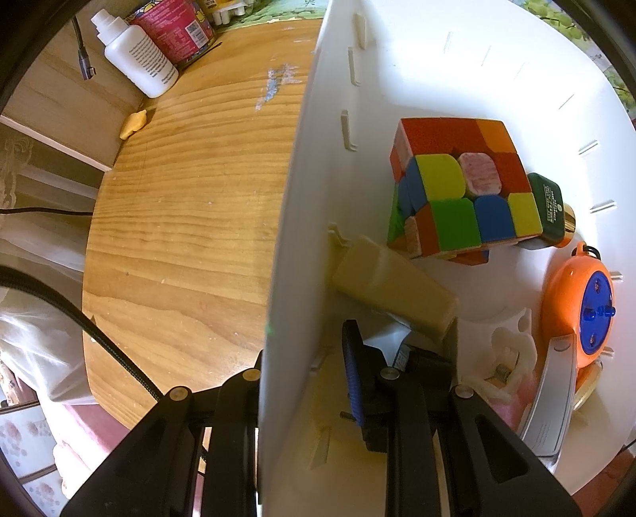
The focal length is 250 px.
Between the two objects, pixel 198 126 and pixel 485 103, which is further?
pixel 198 126

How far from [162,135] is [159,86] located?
82 millimetres

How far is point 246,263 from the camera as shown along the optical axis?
17.5 centimetres

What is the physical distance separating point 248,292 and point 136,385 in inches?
6.98

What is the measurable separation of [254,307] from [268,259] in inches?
1.43

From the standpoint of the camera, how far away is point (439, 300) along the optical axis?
0.11 metres

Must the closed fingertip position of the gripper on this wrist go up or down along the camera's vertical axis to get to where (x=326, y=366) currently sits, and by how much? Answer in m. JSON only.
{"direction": "down", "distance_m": 0.023}

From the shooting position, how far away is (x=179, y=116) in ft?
0.64

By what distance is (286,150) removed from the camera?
0.18 metres

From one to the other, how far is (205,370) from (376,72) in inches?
10.89

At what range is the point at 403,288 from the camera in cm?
11.4

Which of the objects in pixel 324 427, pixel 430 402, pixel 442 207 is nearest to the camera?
pixel 430 402

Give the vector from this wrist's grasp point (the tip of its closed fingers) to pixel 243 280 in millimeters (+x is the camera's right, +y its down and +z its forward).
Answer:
(-56, -24, 43)

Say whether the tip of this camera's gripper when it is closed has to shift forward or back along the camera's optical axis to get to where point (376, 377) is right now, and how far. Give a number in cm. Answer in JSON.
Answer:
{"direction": "back", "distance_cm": 5.3}

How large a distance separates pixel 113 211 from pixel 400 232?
0.29 metres

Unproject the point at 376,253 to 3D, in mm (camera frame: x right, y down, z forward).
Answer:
(28, -6, 117)

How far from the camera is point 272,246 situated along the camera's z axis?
0.567ft

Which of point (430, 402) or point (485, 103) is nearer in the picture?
point (430, 402)

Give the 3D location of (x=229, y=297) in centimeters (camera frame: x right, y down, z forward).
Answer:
(-6.8, 2.4, 17.4)

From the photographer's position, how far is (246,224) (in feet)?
0.58

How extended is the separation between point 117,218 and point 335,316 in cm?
25.1

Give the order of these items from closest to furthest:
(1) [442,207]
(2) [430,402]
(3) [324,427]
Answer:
1. (2) [430,402]
2. (1) [442,207]
3. (3) [324,427]

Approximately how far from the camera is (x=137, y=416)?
175 mm

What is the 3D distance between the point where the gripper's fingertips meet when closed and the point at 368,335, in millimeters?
30

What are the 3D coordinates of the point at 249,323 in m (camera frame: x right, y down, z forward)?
(-0.052, 0.042, 0.171)

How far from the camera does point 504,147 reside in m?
0.09
